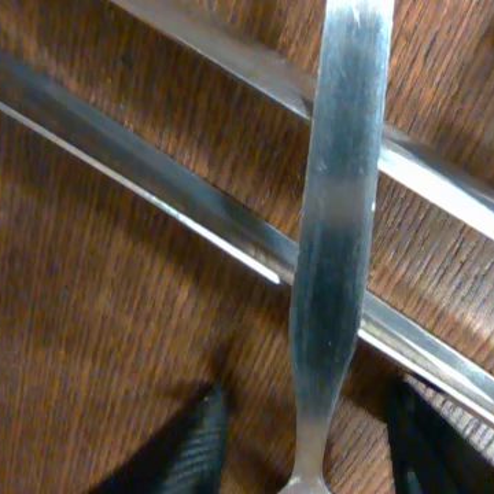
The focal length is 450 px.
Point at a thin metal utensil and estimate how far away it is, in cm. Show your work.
Position in the image: (356, 40)
Edges: (299, 241), (370, 250)
Size in the image = sqrt((370 - 299)^2 + (250 - 241)^2) = 72 px
Physical size ≈ 1.1 cm
Distance from the camera = focal length * physical size / size in the image = 450 * 1.1 / 72 = 6.9 cm
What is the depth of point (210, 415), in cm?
8.1
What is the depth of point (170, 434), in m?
0.07
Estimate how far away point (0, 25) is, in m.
0.07
